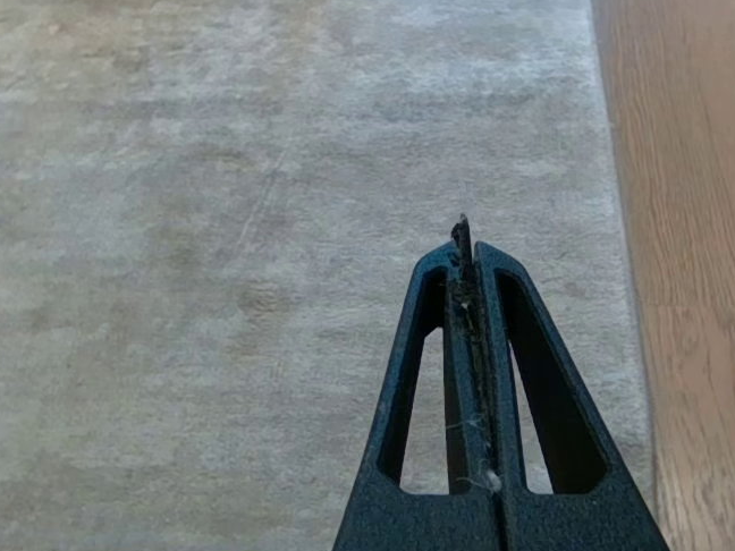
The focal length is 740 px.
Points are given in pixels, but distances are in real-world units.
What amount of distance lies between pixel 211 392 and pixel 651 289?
0.518m

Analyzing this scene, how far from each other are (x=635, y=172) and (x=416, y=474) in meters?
0.507

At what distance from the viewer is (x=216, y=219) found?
94.8cm

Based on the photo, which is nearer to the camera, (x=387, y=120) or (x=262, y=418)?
(x=262, y=418)

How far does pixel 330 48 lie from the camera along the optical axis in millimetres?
1129

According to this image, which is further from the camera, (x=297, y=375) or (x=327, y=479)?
(x=297, y=375)

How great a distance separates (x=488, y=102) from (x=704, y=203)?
325 mm

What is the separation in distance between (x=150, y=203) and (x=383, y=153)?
314mm

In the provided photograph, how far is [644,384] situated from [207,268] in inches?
20.76

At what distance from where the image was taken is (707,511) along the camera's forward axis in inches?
26.99

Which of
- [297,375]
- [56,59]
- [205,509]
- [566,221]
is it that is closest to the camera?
[205,509]

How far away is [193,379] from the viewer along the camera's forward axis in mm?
817

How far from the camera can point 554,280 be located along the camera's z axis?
2.682 feet

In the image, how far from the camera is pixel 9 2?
1.257 metres

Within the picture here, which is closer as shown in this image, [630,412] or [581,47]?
[630,412]

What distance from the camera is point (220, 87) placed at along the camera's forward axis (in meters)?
1.095

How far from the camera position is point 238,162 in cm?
100.4

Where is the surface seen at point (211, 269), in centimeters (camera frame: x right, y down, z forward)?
(-18.8, -0.6, 90.1)

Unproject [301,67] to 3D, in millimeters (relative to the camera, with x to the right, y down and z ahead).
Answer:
(-97, -309, 1109)

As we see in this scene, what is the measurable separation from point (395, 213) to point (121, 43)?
55.8 cm

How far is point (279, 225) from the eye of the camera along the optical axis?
3.070 feet

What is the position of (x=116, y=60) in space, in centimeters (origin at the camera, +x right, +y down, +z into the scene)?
(-38.2, -32.7, 114.9)

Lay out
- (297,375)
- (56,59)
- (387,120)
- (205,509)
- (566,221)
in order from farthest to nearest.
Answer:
(56,59)
(387,120)
(566,221)
(297,375)
(205,509)
